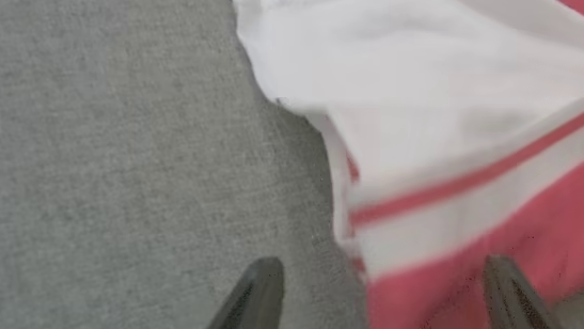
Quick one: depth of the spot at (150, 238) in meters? 0.129m.
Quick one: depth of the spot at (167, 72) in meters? 0.159m.
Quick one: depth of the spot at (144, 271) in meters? 0.124m.
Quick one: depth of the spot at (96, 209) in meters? 0.132m.
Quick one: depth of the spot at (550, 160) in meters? 0.133m.
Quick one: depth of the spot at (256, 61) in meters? 0.159m.
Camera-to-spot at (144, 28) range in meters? 0.168m.
